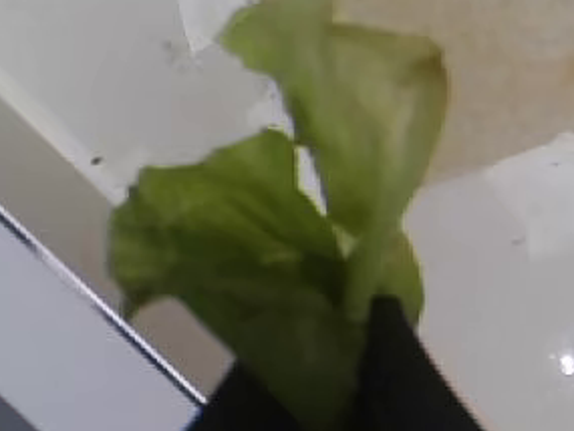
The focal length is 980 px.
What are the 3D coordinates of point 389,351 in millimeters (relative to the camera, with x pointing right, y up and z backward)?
(11, -14, -102)

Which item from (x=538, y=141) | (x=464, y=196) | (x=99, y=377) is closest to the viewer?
(x=538, y=141)

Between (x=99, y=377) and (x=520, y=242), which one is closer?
(x=520, y=242)

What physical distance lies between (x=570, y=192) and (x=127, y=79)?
114 mm

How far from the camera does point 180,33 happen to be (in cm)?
24.0

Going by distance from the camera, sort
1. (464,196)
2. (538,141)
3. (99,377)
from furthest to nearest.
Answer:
1. (99,377)
2. (464,196)
3. (538,141)

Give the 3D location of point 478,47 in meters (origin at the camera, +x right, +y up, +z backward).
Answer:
(0.043, 0.038, -0.218)

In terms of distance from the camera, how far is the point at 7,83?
0.828ft

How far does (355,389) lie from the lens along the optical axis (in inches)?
3.95

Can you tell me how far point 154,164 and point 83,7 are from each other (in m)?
0.044

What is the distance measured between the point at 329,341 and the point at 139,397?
0.630ft

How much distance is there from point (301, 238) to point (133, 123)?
5.93 inches

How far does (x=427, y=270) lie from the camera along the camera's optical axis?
257 mm

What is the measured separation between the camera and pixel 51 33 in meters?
0.245

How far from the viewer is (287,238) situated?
10.9cm

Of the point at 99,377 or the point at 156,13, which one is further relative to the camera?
the point at 99,377

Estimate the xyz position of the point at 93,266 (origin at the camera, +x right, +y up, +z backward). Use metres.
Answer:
(-0.048, -0.012, -0.249)

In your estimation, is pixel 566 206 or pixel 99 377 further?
pixel 99 377

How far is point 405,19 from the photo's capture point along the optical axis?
0.218 meters

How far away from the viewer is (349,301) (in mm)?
108

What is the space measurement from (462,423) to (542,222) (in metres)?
0.166

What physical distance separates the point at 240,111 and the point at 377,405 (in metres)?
0.161

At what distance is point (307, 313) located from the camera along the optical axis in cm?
10.6
